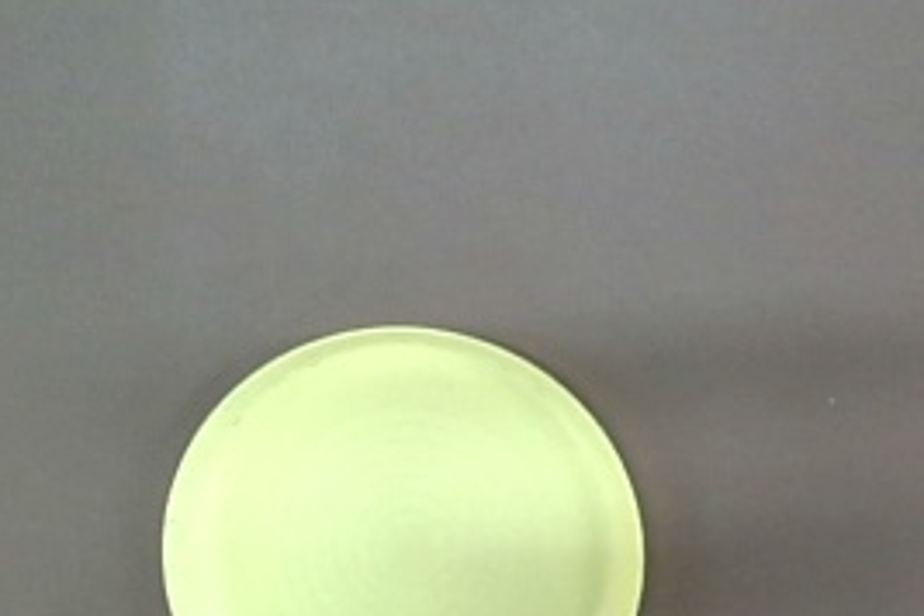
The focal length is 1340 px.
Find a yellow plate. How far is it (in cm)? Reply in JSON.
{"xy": [399, 510], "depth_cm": 53.0}
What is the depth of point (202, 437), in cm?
51.2
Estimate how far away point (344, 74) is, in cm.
49.8
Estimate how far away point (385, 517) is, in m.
0.531
